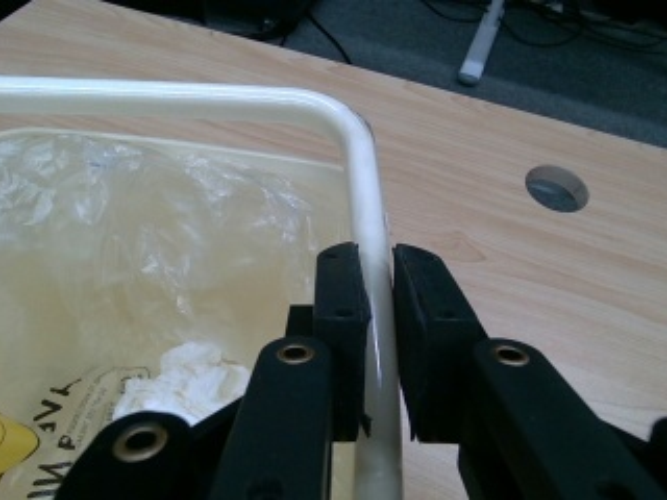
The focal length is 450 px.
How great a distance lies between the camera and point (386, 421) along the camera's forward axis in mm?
87

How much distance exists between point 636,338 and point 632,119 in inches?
56.86

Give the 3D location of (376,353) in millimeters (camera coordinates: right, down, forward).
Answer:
(9, 22, 95)

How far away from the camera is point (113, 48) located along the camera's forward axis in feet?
1.404

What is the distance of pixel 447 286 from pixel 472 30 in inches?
72.64

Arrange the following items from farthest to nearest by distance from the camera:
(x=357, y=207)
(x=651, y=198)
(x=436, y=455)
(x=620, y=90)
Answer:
(x=620, y=90), (x=651, y=198), (x=436, y=455), (x=357, y=207)

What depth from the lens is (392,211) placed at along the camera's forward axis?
1.099 feet

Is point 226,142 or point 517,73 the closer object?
point 226,142

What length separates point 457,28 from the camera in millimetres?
1664

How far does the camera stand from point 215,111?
0.577ft

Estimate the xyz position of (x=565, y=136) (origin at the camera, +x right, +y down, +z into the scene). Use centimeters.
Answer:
(20.2, -9.9, 39.1)

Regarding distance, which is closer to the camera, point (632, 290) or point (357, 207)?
point (357, 207)

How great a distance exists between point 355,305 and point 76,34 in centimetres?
49.3

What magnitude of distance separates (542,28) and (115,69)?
1.760 meters

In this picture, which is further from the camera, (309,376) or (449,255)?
(449,255)

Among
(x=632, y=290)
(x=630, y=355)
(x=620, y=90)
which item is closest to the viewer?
(x=630, y=355)

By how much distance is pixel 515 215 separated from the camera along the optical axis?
338 millimetres

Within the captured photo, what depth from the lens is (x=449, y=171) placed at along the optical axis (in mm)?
360

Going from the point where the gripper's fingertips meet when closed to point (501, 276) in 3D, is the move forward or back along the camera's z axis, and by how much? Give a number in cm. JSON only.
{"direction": "forward", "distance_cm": 19.6}

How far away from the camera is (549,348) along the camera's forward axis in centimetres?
28.0

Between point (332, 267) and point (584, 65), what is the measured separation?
184.7 cm

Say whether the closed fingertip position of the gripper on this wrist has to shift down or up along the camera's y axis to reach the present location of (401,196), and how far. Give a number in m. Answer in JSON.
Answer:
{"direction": "up", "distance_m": 0.047}

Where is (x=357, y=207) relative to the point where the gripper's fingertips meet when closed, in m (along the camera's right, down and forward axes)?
(-0.002, -0.019, 0.020)

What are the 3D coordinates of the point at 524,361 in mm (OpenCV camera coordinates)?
(29, 17, 68)

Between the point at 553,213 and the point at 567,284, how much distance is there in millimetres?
62

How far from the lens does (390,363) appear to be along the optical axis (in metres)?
0.094

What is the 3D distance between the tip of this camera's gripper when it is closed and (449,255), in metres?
0.216
